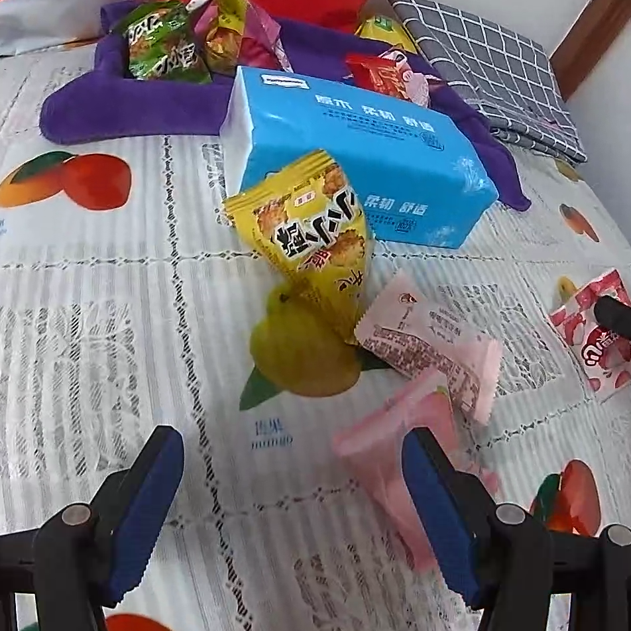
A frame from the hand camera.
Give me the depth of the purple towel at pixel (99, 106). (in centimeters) I'd estimate 20.1cm.
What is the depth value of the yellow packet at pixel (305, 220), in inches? 6.5in, roughly.
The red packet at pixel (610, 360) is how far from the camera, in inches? Around 8.1in.
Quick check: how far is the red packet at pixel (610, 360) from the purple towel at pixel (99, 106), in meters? Somewhere around 0.363m.
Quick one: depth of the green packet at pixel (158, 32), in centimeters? Close to 21.6cm.
